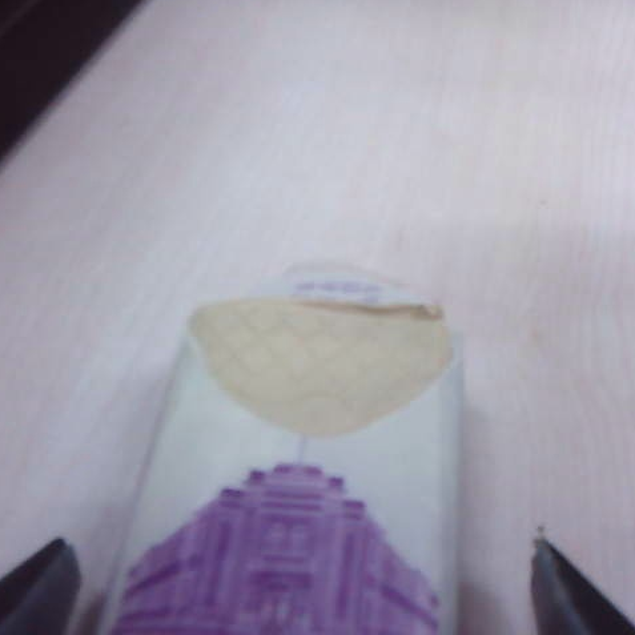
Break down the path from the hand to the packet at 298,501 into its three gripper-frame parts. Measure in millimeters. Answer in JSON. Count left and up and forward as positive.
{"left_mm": 0, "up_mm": 11, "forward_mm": 1}
